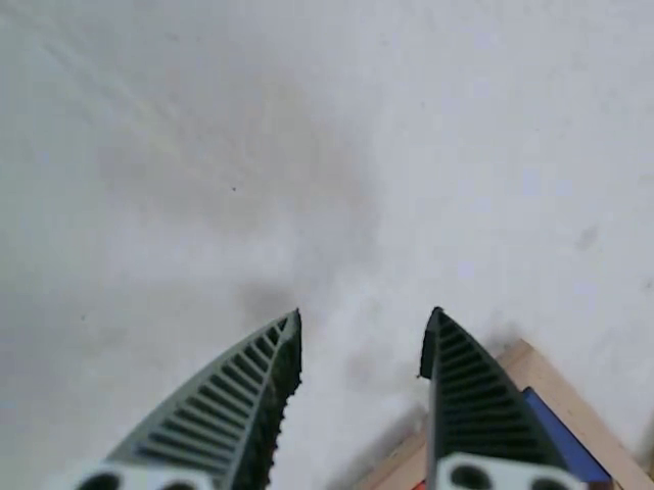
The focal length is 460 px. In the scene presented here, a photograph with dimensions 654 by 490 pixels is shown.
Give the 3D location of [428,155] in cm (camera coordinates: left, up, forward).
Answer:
(-3.5, 2.6, 14.5)

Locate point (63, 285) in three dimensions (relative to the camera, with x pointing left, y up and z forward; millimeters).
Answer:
(78, -14, 145)

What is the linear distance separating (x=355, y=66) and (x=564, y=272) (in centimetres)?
9.5

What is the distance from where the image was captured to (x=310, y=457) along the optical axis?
160 mm

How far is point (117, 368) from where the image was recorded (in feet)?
0.493

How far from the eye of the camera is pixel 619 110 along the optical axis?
0.486 feet

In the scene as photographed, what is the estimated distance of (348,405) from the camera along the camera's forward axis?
0.157 m

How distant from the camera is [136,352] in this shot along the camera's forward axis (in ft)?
0.491

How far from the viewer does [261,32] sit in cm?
13.7

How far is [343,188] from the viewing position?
0.145m

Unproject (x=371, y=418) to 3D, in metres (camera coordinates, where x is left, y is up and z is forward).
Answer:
(-0.019, -0.061, 0.159)

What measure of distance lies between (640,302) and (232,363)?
0.139 m

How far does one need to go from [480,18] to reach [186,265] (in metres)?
0.118

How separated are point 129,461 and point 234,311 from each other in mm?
71

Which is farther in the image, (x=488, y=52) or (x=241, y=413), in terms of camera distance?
(x=488, y=52)

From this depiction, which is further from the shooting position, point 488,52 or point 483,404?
point 488,52

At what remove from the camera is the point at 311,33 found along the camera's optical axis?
0.455 ft

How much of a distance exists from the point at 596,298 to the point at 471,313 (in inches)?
1.67

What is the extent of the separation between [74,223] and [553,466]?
0.137 m

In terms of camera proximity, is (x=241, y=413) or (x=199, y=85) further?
(x=199, y=85)

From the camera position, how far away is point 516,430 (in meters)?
0.085
